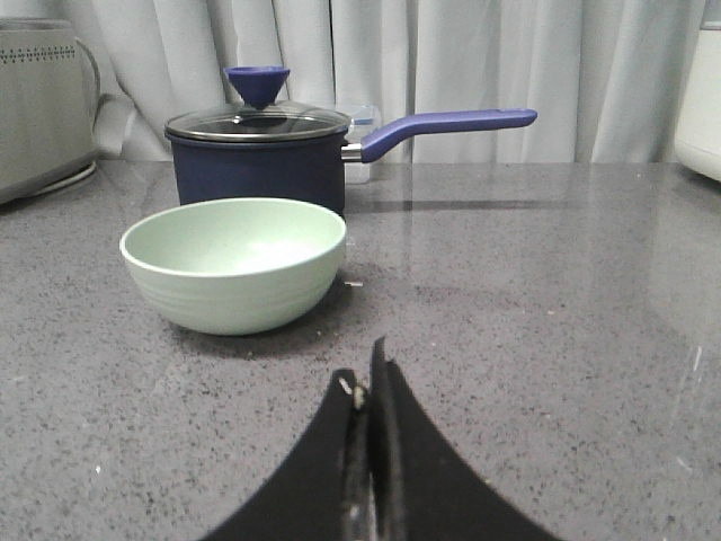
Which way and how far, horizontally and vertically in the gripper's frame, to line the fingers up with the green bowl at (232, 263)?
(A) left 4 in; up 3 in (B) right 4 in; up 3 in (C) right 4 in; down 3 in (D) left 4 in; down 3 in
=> D
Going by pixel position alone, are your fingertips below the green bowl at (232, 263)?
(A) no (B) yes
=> B
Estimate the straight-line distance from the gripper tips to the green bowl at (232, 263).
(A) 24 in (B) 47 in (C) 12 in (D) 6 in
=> C
